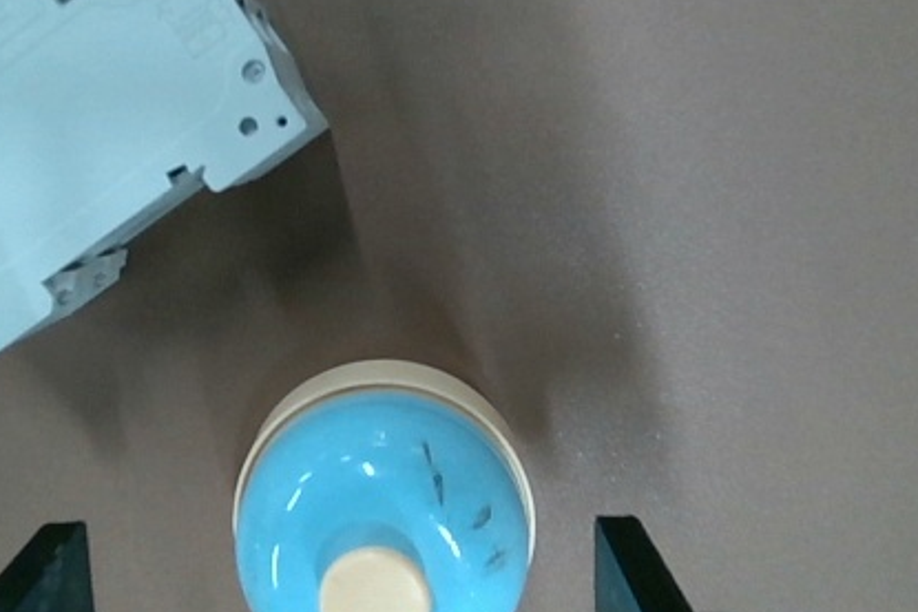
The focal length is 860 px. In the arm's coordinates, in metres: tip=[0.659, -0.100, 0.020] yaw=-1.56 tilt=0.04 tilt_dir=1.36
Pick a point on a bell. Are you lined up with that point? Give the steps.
Bell: at (383, 551)
Going straight down, the gripper lands at: (342, 533)
Offset right in the picture ~ 0.008 m
Offset up in the picture ~ 0.003 m
Picture right, in the arm's axes = (cos(yaw), sin(yaw)) = (cos(-1.56), sin(-1.56)) = (0.011, -1.000)
Picture up, in the arm's axes = (-sin(yaw), cos(yaw)) = (1.000, 0.011)
Move = offset right * picture right + offset up * picture up = 0.008 * (0.011, -1.000) + 0.003 * (1.000, 0.011) = (0.003, -0.008) m
New position = tip + move = (0.659, -0.100) + (0.003, -0.008) = (0.662, -0.108) m
Length of the move = sqrt(0.003**2 + (-0.008)**2) = 0.009 m
Lined up (within 0.02 m)? 0.009 < 0.02, so yes
